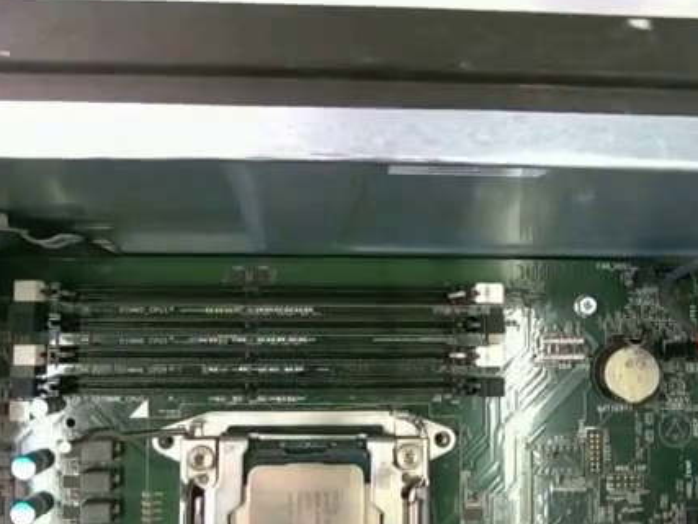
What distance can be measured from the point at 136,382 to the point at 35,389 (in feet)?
0.105

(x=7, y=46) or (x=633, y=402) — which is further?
(x=633, y=402)

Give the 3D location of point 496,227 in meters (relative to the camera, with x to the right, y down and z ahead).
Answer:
(0.040, -0.009, 0.180)

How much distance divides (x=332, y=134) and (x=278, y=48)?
0.038ft

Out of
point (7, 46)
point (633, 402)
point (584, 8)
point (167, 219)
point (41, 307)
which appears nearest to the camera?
point (7, 46)

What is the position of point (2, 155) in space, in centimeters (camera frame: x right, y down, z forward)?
(-4.0, -1.2, 7.4)

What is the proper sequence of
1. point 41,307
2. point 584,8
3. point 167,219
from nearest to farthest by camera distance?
point 167,219
point 41,307
point 584,8

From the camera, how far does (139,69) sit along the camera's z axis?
0.246ft

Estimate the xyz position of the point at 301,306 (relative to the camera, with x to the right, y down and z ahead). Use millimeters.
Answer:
(-16, 15, 221)

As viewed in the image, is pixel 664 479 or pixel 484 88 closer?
pixel 484 88

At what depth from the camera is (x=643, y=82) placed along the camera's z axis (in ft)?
0.265

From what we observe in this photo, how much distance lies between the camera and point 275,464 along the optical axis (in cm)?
20.9

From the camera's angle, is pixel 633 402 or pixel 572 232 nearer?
pixel 572 232

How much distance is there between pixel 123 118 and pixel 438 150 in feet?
0.121

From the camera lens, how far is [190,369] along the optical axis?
215 millimetres

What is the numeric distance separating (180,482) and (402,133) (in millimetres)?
169

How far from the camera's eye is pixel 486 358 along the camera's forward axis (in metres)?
0.209

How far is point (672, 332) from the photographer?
0.770ft

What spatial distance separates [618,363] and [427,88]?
17.9cm

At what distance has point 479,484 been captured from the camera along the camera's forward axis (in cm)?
22.1

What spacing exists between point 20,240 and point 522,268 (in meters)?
0.168

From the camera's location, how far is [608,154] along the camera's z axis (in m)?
0.080

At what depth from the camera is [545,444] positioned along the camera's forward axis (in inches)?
8.87
